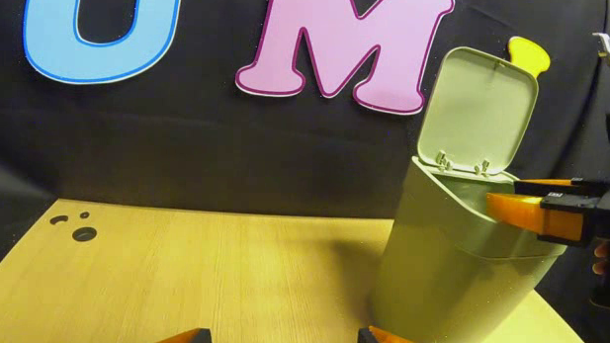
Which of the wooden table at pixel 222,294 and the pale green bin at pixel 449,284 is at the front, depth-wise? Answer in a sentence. Of the wooden table at pixel 222,294 and the pale green bin at pixel 449,284, the lower depth value goes to the pale green bin.
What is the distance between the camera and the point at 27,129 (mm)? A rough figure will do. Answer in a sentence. From the look of it, the point at 27,129 is 420 mm from the camera.
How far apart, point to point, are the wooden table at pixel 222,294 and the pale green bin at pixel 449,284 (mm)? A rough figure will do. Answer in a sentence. The distance of the wooden table at pixel 222,294 from the pale green bin at pixel 449,284 is about 338 mm.
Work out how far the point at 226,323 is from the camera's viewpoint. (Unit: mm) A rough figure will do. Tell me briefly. The camera depth at the point at 226,323 is 395 mm.
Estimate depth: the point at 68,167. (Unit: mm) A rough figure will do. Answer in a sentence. Measured from the camera, the point at 68,167 is 503 mm away.
